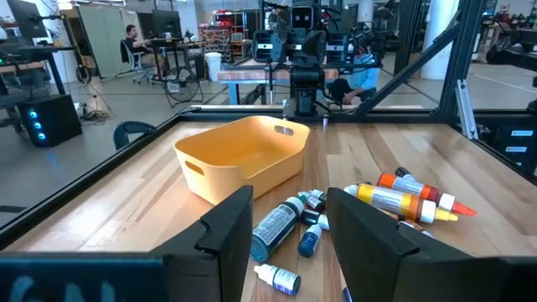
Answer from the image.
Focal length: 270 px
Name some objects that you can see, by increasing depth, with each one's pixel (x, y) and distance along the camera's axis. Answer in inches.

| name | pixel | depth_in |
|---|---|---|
| small blue bottle | [289, 283] | 10.4 |
| small blue bottle | [307, 247] | 12.0 |
| small blue bottle | [274, 228] | 12.3 |
| orange glue bottle | [414, 208] | 13.7 |
| small blue bottle | [309, 217] | 14.1 |
| orange glue bottle | [407, 184] | 15.4 |
| yellow plastic bin | [263, 153] | 22.7 |
| black office chair | [121, 133] | 25.9 |
| black computer tower | [518, 144] | 28.9 |
| black computer tower | [52, 120] | 119.9 |
| computer monitor | [145, 19] | 152.2 |
| computer monitor | [164, 21] | 155.5 |

